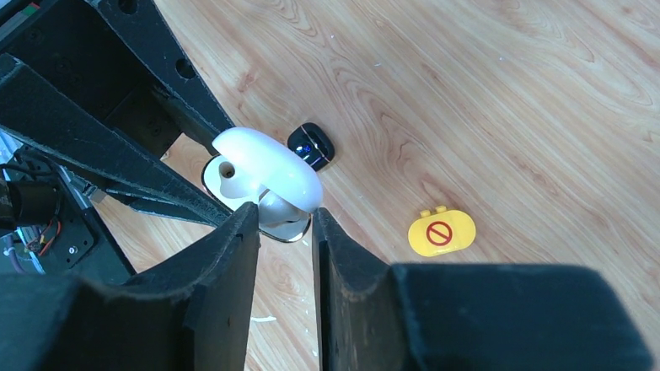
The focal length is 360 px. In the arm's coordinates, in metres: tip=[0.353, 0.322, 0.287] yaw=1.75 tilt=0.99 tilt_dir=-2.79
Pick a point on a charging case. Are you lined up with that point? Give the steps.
Charging case: at (256, 173)
Going straight down, the gripper lands at: (358, 202)
Gap right in the image: about -0.009 m
Gap up in the image: about 0.015 m
Image right, in the arm's axes = (cos(yaw), sin(yaw)) = (cos(1.75), sin(1.75)) = (-0.178, 0.984)
Image up, in the arm's axes = (-sin(yaw), cos(yaw)) = (-0.984, -0.178)
Move = gap right * image right + gap up * image up = -0.009 * (-0.178, 0.984) + 0.015 * (-0.984, -0.178) = (-0.013, -0.012) m
New position = tip + move = (0.353, 0.322) + (-0.013, -0.012) = (0.340, 0.310) m
Distance to move = sqrt((-0.013)^2 + (-0.012)^2) = 0.018 m
Lined up (within 0.02 m)? 0.018 < 0.02, so yes
